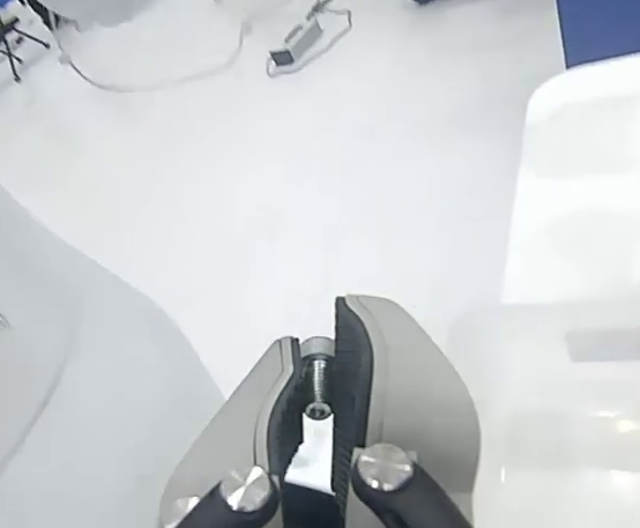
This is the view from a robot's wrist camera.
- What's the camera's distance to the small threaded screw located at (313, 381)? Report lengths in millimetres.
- About 122 millimetres
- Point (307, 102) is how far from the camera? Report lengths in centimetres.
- About 221.0 centimetres
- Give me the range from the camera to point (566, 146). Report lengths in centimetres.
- About 50.0 centimetres
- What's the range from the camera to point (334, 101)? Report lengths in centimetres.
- About 215.1 centimetres
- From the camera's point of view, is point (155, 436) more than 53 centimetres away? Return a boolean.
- False
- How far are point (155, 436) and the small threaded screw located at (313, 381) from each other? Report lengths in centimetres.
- About 17.6 centimetres
